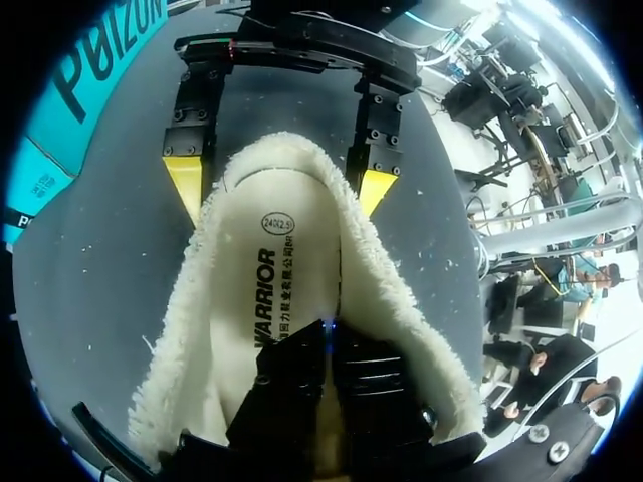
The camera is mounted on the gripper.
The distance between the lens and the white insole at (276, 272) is 0.10 meters.
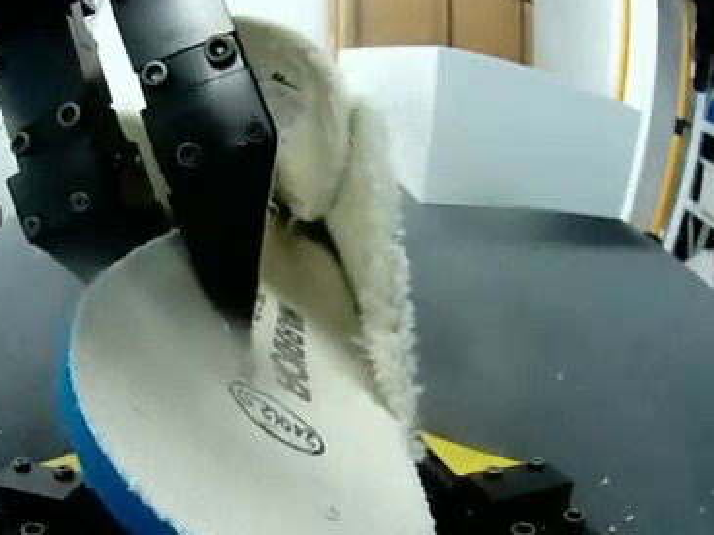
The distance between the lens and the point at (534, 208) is 0.40 meters.
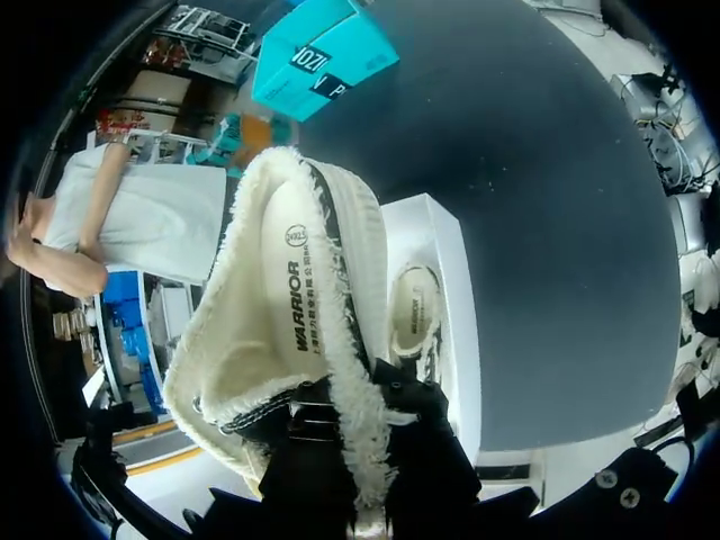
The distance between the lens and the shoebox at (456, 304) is 0.21 meters.
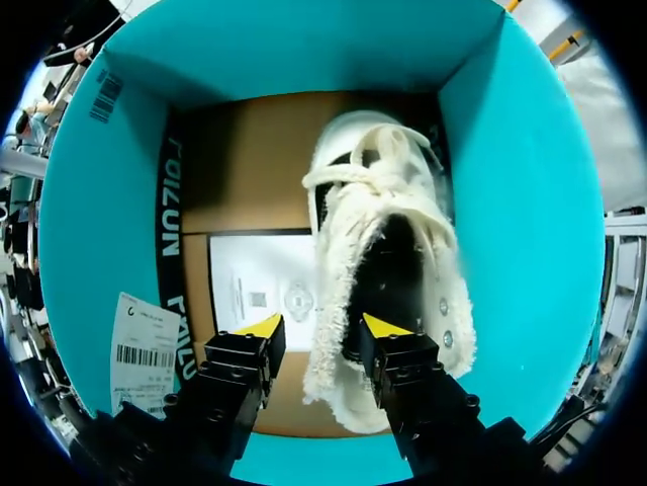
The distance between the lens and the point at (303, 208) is 0.18 meters.
